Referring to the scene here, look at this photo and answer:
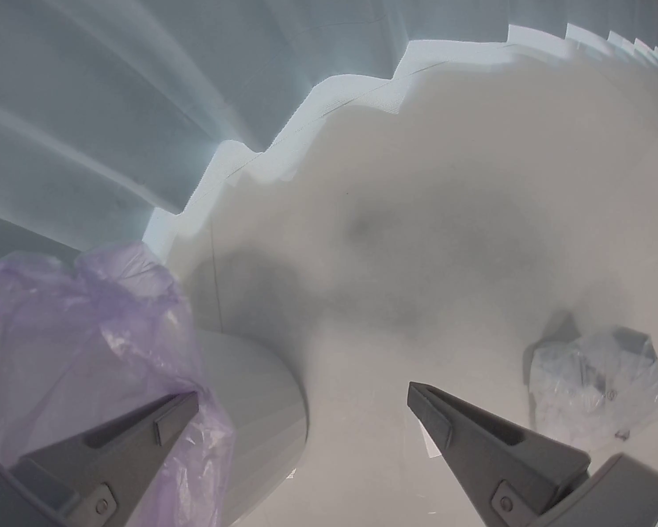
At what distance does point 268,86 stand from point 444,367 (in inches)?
15.36

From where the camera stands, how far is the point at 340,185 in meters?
0.290

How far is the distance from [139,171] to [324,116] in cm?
30.6

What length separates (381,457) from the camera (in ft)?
0.562

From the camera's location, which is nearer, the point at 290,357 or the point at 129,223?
the point at 290,357

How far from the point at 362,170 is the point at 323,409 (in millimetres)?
282

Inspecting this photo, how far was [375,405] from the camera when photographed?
0.192 meters

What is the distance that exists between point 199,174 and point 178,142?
6.6 centimetres

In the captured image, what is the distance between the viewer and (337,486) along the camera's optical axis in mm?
170

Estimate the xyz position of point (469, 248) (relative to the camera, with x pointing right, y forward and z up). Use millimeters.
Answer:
(139, 210, 16)

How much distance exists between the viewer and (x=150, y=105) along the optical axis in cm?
23.8

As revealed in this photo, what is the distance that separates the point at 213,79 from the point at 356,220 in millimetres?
234

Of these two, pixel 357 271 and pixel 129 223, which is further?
pixel 129 223

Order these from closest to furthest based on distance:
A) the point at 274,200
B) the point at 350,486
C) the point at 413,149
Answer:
the point at 350,486 < the point at 413,149 < the point at 274,200

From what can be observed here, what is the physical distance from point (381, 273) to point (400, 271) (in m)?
0.019

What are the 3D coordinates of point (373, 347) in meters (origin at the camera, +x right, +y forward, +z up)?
(0.044, 0.212, -0.080)

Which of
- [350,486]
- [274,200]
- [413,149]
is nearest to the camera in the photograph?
[350,486]

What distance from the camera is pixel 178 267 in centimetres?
36.3

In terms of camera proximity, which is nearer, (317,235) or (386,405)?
(386,405)

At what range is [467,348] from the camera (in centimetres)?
18.2

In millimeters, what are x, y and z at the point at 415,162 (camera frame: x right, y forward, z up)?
(106, 262, 123)

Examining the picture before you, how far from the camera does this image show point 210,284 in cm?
31.7

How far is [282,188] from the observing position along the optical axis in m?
0.327
